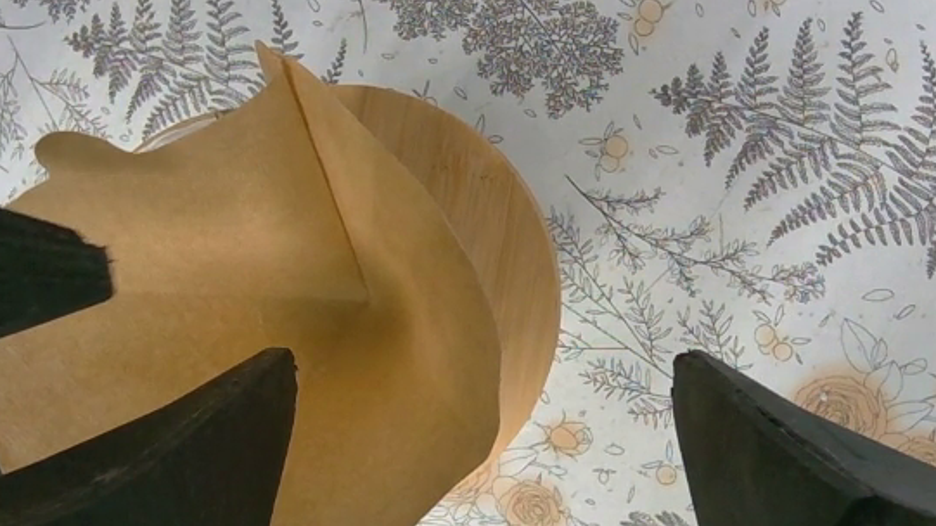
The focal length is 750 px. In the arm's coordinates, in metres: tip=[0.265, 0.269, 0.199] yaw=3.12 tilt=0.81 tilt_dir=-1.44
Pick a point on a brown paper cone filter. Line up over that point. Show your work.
Brown paper cone filter: at (272, 232)
Going straight down, the gripper lands at: (482, 363)
Gap right in the picture ≈ -0.044 m
Gap up in the picture ≈ 0.026 m
Picture right, in the arm's axes = (cos(yaw), sin(yaw)) = (cos(3.12), sin(3.12)) = (-1.000, 0.022)
Picture up, in the arm's axes = (-sin(yaw), cos(yaw)) = (-0.022, -1.000)
Move = gap right × picture right + gap up × picture up = -0.044 × (-1.000, 0.022) + 0.026 × (-0.022, -1.000) = (0.043, -0.027) m
New position = tip + move = (0.265, 0.269) + (0.043, -0.027) = (0.308, 0.242) m
Length of the move = √(0.043² + (-0.027)²) = 0.051 m
Lined up before moving (within 0.02 m)? 0.051 ≥ 0.02, so no
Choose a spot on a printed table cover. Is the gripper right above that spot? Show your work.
Printed table cover: at (827, 71)
Going straight down, the gripper lands at: (482, 363)
Gap right in the picture ≈ 0.113 m
Gap up in the picture ≈ 0.088 m
Picture right, in the arm's axes = (cos(yaw), sin(yaw)) = (cos(3.12), sin(3.12)) = (-1.000, 0.022)
Picture up, in the arm's axes = (-sin(yaw), cos(yaw)) = (-0.022, -1.000)
Move = gap right × picture right + gap up × picture up = 0.113 × (-1.000, 0.022) + 0.088 × (-0.022, -1.000) = (-0.115, -0.086) m
New position = tip + move = (0.265, 0.269) + (-0.115, -0.086) = (0.150, 0.183) m
Length of the move = √((-0.115)² + (-0.086)²) = 0.144 m
Lined up (within 0.02 m)? 0.144 ≥ 0.02, so no
